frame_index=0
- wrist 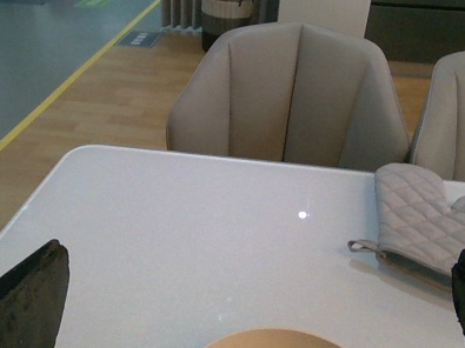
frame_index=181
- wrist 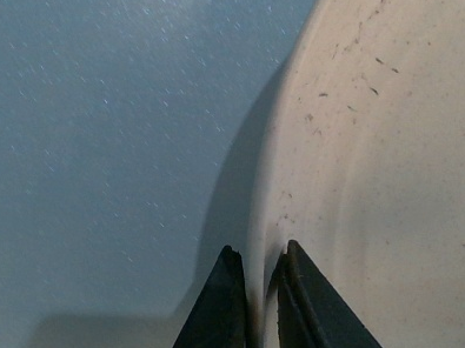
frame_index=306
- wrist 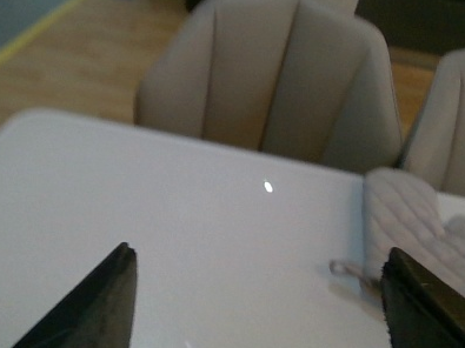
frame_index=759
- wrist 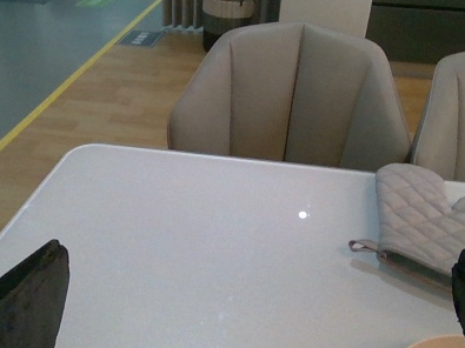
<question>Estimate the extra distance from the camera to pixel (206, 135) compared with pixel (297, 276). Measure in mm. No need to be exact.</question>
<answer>Approximately 320 mm.</answer>
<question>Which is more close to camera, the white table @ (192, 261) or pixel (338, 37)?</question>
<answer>The white table @ (192, 261).</answer>
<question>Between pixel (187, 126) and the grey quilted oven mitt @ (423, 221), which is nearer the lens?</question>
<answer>The grey quilted oven mitt @ (423, 221).</answer>
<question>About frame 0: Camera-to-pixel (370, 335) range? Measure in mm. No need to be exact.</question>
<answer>Approximately 523 mm.</answer>
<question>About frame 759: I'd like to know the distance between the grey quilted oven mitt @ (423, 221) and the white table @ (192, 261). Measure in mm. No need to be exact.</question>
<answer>Approximately 317 mm.</answer>
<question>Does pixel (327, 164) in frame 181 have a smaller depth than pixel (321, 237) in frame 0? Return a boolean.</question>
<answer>True</answer>
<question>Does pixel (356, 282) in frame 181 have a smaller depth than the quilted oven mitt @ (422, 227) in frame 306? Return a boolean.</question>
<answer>True</answer>
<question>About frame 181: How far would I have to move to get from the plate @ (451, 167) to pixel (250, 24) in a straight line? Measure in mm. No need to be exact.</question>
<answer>Approximately 65 mm.</answer>
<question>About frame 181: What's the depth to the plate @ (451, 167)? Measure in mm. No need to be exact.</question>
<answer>Approximately 116 mm.</answer>
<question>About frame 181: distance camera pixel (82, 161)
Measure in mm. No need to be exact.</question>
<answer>Approximately 124 mm.</answer>
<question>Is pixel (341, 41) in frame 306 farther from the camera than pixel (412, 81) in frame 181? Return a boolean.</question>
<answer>True</answer>
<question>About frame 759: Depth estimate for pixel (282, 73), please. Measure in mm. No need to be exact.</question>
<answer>Approximately 890 mm.</answer>
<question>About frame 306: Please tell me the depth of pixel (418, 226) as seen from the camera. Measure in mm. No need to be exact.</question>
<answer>Approximately 606 mm.</answer>
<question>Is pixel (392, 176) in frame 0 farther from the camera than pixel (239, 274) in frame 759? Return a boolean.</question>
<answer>True</answer>
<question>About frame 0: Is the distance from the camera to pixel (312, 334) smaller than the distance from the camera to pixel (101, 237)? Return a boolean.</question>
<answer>True</answer>
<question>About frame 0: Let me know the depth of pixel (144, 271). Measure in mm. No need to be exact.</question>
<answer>Approximately 596 mm.</answer>
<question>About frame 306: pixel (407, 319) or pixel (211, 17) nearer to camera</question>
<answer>Pixel (407, 319).</answer>
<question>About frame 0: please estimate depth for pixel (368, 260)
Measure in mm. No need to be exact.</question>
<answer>Approximately 627 mm.</answer>
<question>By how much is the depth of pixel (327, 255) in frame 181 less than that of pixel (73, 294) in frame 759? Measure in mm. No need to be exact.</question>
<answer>444 mm.</answer>
